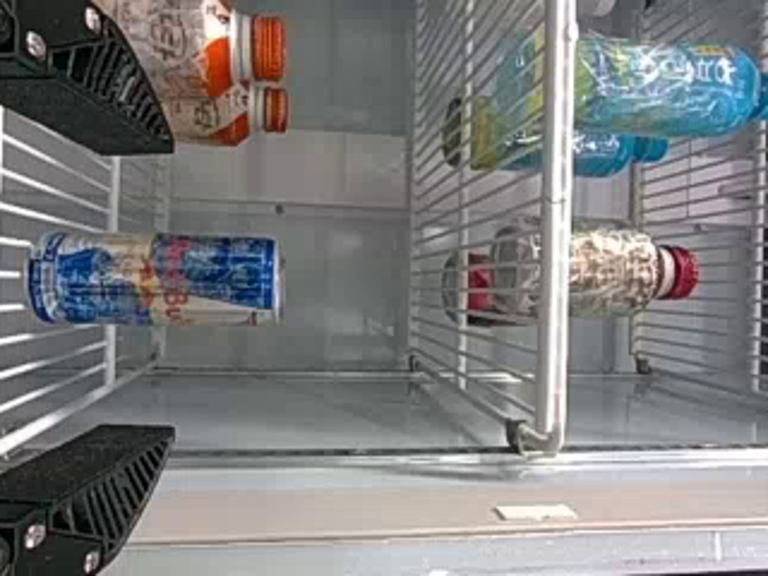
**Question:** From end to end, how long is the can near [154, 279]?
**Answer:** Maybe 5.3in.

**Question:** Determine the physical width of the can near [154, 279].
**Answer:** My estimate is 2.0in.

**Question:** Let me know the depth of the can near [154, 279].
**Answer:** Its depth is about 11.2in.

